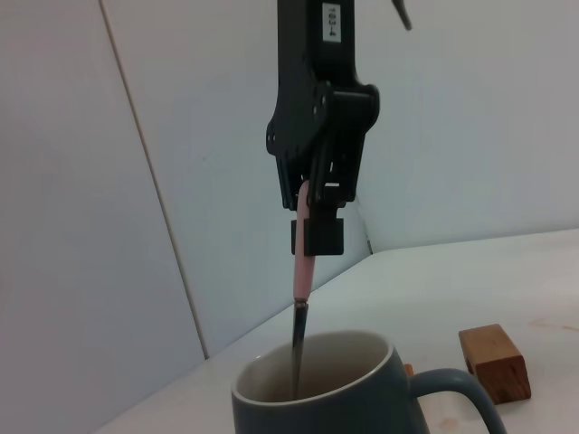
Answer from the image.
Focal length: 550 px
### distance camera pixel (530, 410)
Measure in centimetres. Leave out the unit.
32.1

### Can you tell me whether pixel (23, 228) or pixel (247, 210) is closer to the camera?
pixel (23, 228)

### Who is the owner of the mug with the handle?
The owner of the mug cannot be determined from the photo.

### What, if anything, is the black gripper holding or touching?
The gripper appears to be holding a slender implement with a pink handle.

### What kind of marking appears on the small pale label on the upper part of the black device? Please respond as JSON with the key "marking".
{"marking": "printed dark characters"}

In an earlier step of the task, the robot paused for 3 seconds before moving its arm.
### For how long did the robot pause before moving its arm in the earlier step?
The robot paused for 3 seconds.

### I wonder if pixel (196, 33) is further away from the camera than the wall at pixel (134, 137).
Yes

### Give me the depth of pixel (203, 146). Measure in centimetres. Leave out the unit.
60.6

